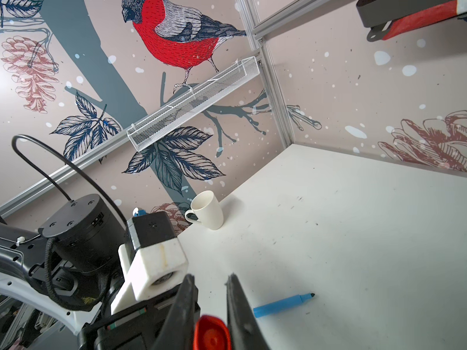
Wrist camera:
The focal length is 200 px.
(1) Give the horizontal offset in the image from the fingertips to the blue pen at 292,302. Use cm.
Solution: right 15.3 centimeters
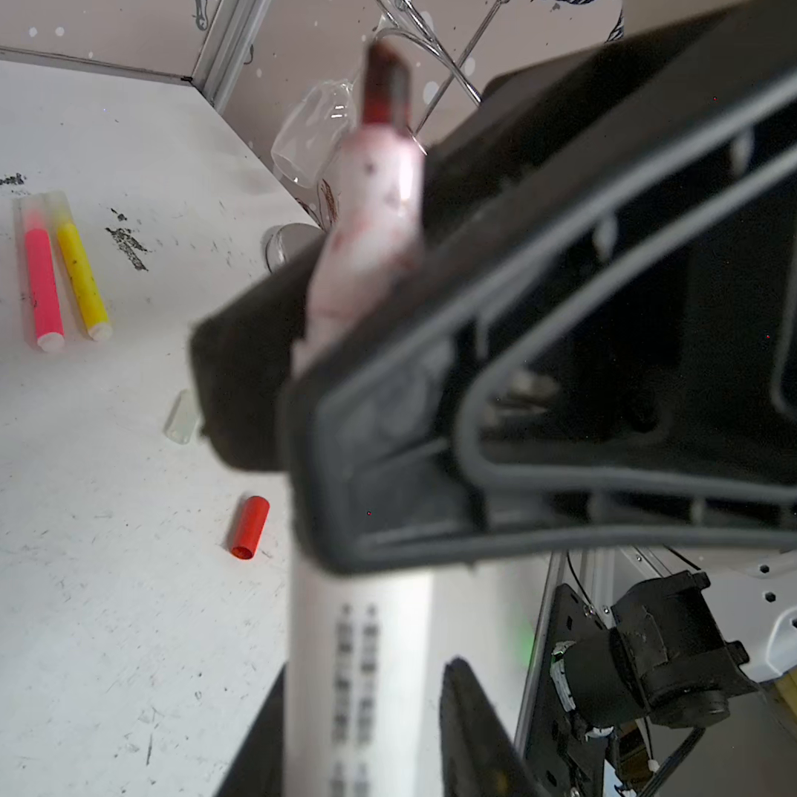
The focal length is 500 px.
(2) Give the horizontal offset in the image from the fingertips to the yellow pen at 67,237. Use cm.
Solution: left 23.0 centimeters
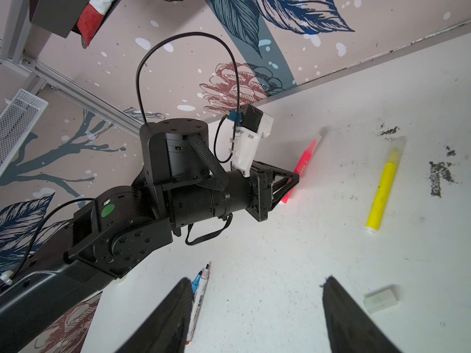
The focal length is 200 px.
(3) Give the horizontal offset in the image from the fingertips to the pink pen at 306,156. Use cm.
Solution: right 8.8 centimeters
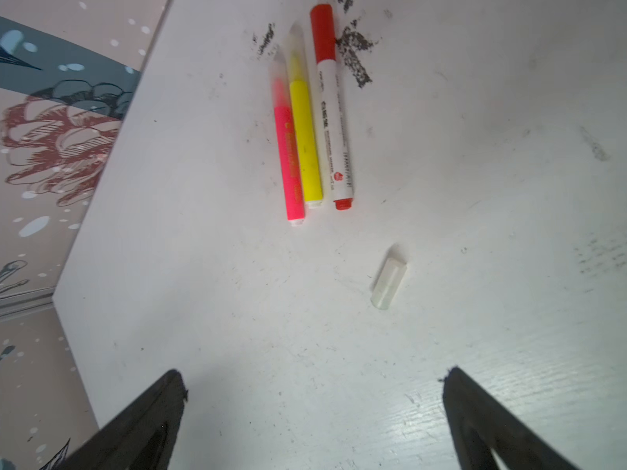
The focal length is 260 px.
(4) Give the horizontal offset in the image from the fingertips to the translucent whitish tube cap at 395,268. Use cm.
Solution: right 5.9 centimeters
